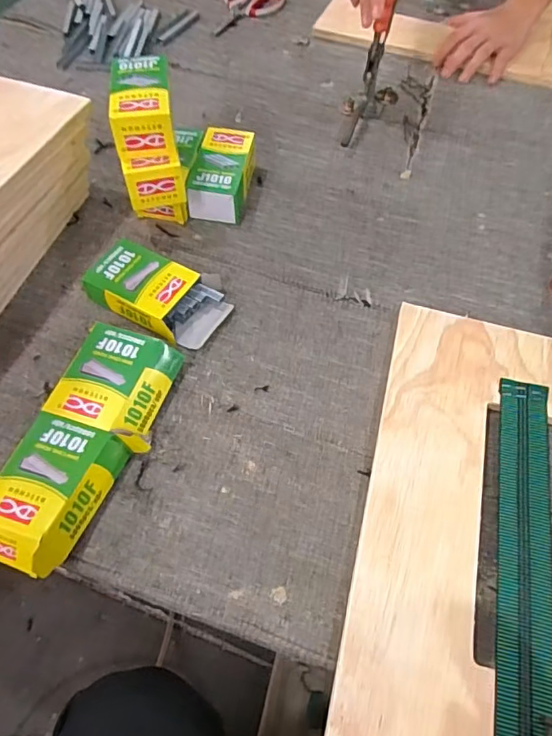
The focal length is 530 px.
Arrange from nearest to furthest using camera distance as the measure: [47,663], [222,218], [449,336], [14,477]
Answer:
[14,477] < [449,336] < [222,218] < [47,663]

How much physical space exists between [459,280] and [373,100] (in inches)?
14.26

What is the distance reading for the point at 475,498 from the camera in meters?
0.477

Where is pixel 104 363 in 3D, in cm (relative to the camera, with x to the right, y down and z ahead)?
(-17.1, -0.5, 53.0)

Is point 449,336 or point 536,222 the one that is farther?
point 536,222

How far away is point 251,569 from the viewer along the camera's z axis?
0.457 m

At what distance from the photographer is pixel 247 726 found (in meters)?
0.832

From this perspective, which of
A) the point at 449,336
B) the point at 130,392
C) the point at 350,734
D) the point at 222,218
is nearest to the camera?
the point at 350,734

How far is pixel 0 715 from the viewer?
2.759 feet

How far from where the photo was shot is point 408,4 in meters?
0.972

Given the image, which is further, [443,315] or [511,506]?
[443,315]

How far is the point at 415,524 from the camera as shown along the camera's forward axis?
18.34 inches

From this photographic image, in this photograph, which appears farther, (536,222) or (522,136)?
(522,136)

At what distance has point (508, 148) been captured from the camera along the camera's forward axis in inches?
30.14

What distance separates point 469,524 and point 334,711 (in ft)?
0.613

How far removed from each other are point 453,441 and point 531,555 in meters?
0.115

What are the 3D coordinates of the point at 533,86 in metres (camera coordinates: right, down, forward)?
(0.407, -0.445, 0.841)

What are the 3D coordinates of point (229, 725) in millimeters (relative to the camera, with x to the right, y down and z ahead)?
(-73, 558, 831)

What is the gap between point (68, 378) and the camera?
1.716 ft

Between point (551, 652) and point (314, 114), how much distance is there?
74.2 cm

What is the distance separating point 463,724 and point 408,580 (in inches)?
4.04

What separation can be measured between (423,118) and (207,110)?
327 mm

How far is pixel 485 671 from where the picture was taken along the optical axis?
405 millimetres
